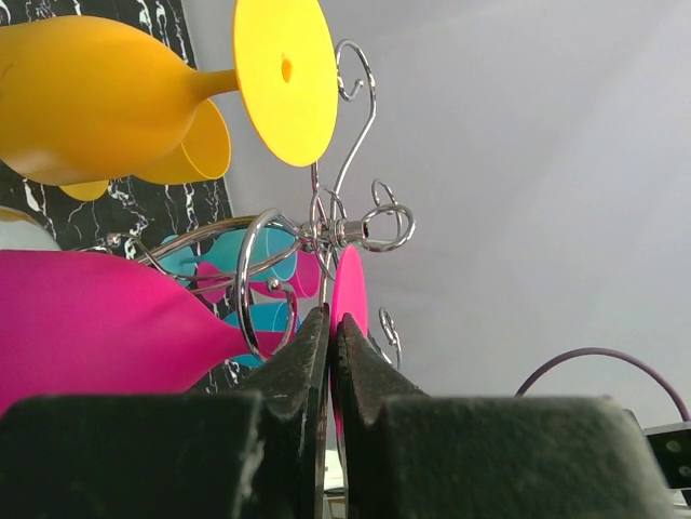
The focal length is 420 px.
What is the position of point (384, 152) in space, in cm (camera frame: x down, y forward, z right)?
(-17.4, 67.3, 7.5)

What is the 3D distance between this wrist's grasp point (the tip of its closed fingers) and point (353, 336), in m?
0.04

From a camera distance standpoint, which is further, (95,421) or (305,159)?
(305,159)

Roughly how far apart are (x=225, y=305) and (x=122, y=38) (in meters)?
0.53

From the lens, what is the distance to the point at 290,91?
173 mm

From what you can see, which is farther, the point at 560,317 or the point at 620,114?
the point at 560,317

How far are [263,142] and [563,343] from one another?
26.33 inches

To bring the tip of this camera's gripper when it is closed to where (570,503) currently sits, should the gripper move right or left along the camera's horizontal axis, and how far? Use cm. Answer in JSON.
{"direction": "right", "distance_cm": 1.8}

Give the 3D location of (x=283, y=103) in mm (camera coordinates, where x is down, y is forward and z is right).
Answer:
(-63, 166, -21)

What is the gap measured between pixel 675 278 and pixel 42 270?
2.404 ft

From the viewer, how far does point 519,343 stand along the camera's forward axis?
69.2 centimetres

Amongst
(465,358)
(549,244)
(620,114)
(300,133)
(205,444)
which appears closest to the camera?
(205,444)

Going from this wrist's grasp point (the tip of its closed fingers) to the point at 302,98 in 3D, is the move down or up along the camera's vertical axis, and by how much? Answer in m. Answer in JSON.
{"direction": "up", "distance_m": 0.089}

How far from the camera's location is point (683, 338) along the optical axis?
615 millimetres

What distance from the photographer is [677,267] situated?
23.12 inches

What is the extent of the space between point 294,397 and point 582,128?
2.108 feet

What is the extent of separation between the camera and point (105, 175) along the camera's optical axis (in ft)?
0.73

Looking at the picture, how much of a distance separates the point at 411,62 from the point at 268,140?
1.812 ft

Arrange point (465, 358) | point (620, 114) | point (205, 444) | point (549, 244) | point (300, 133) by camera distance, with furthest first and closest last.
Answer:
point (465, 358) > point (549, 244) > point (620, 114) > point (300, 133) > point (205, 444)

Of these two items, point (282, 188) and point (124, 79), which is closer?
point (124, 79)

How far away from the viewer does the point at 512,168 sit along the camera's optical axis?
0.62m

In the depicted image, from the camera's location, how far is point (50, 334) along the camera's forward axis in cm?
15.3

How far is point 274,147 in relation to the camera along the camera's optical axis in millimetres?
158

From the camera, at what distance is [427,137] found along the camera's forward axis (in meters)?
0.65

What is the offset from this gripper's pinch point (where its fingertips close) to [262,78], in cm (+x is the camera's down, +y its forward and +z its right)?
(-8.6, 0.4, -2.5)

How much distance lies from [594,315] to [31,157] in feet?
2.33

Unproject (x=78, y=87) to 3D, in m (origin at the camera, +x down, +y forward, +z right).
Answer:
(-0.077, 0.183, -0.114)
